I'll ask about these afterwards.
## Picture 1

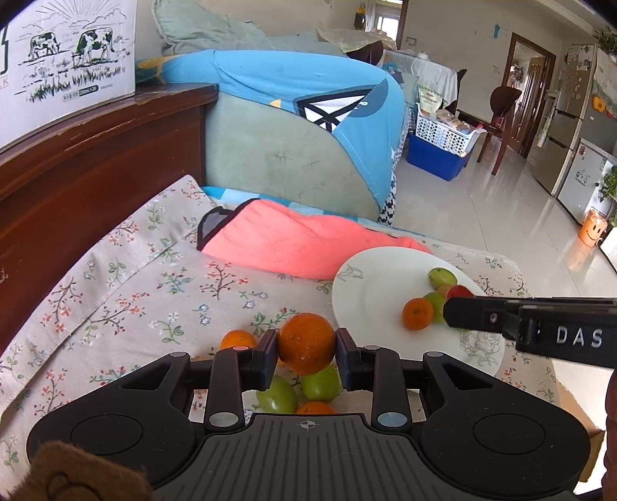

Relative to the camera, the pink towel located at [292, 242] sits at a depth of 0.33 m.
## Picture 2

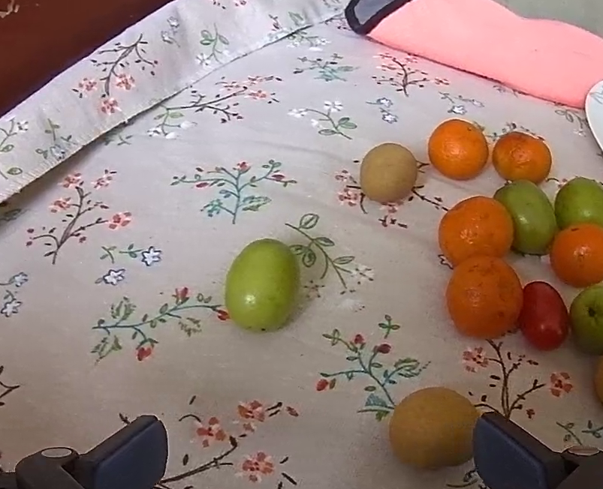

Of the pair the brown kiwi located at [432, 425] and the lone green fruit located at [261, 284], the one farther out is the lone green fruit.
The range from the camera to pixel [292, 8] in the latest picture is 0.40 m.
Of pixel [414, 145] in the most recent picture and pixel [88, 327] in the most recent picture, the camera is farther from pixel [414, 145] in the most recent picture.
